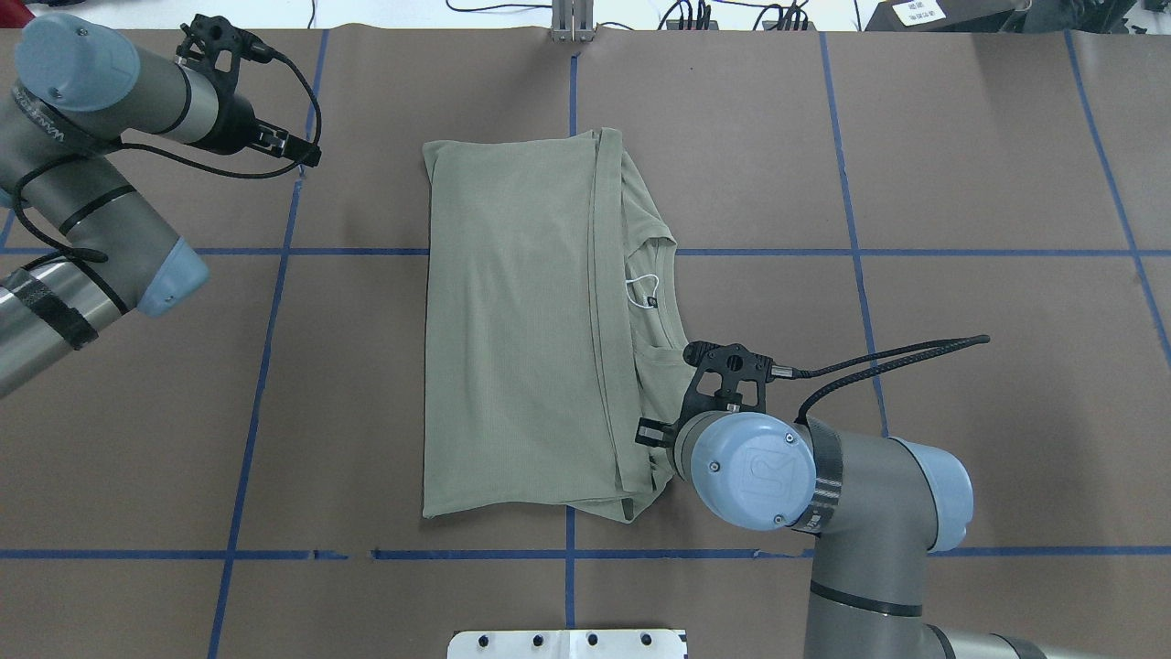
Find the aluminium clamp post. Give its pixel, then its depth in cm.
(572, 19), 99.0 cm
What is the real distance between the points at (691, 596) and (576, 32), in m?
0.839
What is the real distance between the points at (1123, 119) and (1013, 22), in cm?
26.6
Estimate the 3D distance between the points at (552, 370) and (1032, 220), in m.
0.729
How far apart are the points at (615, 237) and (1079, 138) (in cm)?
73.4
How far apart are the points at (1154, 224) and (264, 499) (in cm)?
127.6
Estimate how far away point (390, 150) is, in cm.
95.4
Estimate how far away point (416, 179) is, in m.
0.936
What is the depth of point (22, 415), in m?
0.804
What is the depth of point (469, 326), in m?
0.833
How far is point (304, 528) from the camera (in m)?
0.763
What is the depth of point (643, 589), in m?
0.743
